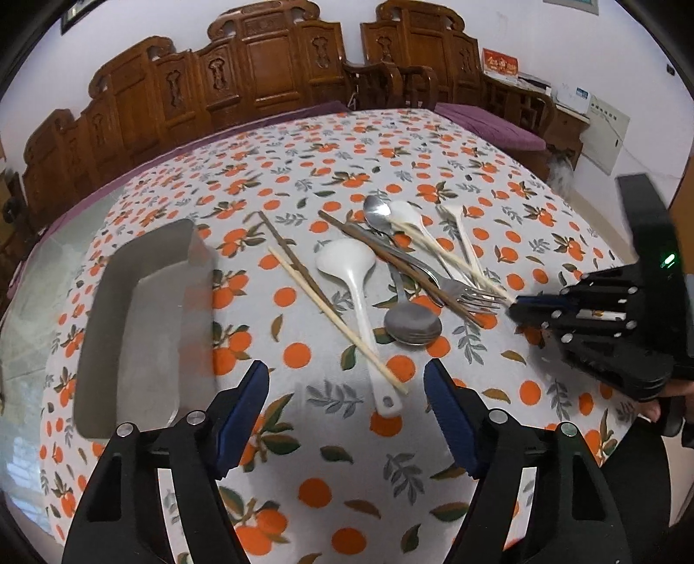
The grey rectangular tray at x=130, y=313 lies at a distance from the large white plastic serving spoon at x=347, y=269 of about 243 millimetres.
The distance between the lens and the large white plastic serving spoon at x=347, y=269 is 228 millimetres.
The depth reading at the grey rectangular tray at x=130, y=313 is 223 millimetres.
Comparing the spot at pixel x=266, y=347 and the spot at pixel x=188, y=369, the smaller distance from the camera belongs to the spot at pixel x=188, y=369.
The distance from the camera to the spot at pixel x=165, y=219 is 331 millimetres.
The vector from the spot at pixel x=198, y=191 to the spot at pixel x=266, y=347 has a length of 327 millimetres.
